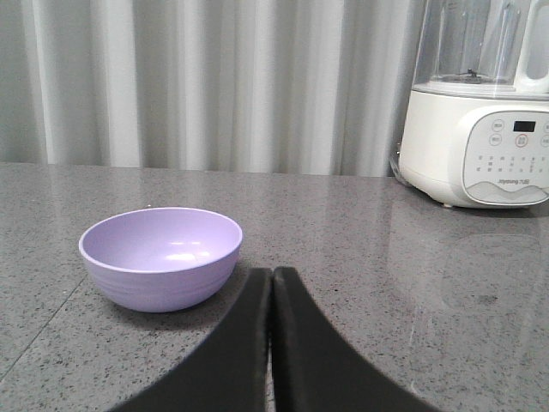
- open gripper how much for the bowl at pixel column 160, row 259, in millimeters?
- 117 millimeters
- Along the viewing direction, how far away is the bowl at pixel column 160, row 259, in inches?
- 16.4 inches
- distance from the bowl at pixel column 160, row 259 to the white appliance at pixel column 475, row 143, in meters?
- 0.438 meters
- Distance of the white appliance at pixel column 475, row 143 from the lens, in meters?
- 0.583 meters
